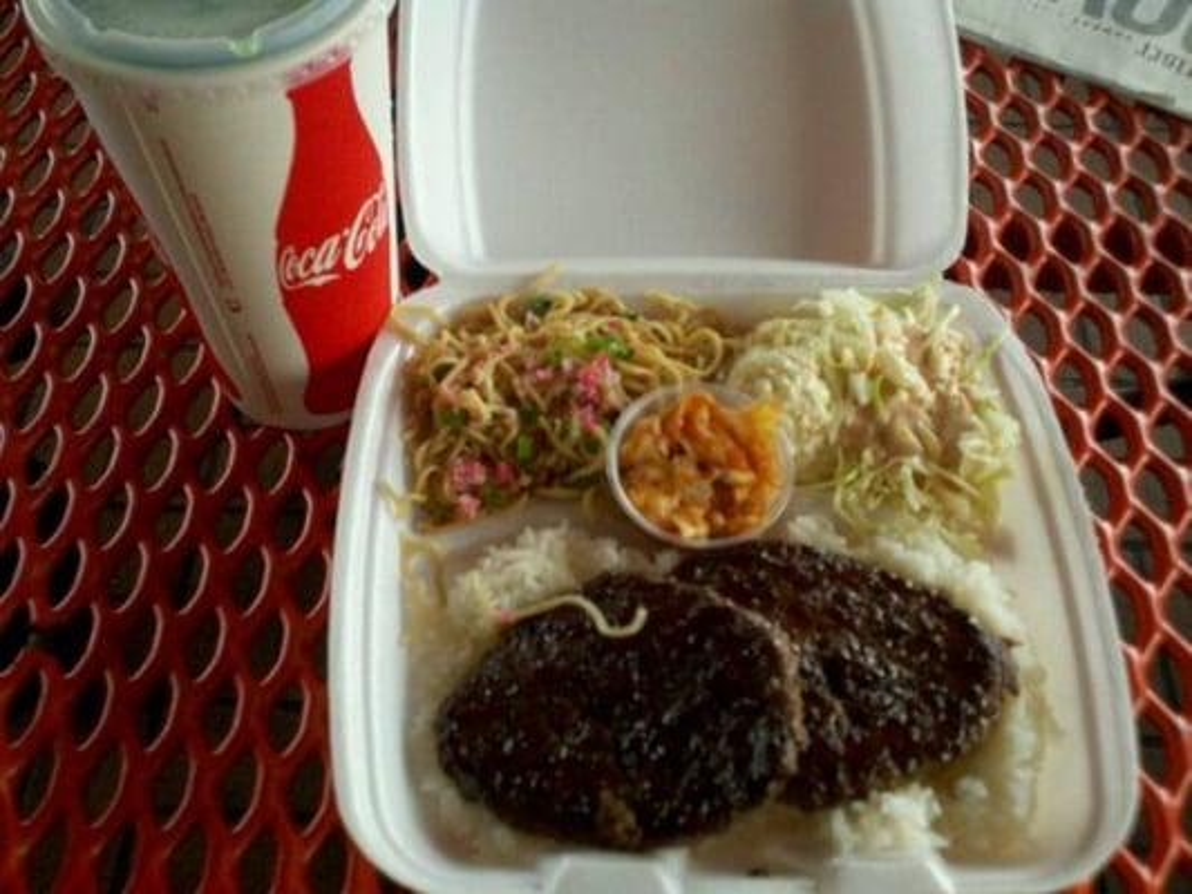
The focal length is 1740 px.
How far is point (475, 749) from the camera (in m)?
0.51
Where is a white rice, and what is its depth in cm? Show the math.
Pixel: (770, 830)
Endpoints: (412, 655), (1038, 754)
Size in pixels = √((1038 − 412)² + (754 − 655)²) = 634 px
True size ≈ 18.9 cm
Distance from the camera = focal length × true size / size in pixels = 1740 × 18.9 / 634 = 51.9 cm
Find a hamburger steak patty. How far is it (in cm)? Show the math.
Pixel: (625, 718)
Endpoints: (441, 745), (795, 691)
Size in pixels = √((795 − 441)² + (745 − 691)²) = 358 px
True size ≈ 10.3 cm
Distance from the camera = focal length × true size / size in pixels = 1740 × 10.3 / 358 = 50.1 cm
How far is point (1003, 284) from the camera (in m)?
0.64
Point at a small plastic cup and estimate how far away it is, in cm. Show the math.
Pixel: (660, 405)
Endpoints: (613, 425), (781, 512)
Size in pixels = √((781 − 613)² + (512 − 425)²) = 189 px
True size ≈ 6.3 cm
Distance from the camera = focal length × true size / size in pixels = 1740 × 6.3 / 189 = 58.0 cm
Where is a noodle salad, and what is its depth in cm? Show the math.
Pixel: (537, 392)
Endpoints: (412, 454), (707, 311)
Size in pixels = √((707 − 412)² + (454 − 311)²) = 328 px
True size ≈ 11.1 cm
Distance from the camera = focal length × true size / size in pixels = 1740 × 11.1 / 328 = 58.9 cm
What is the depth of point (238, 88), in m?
0.48
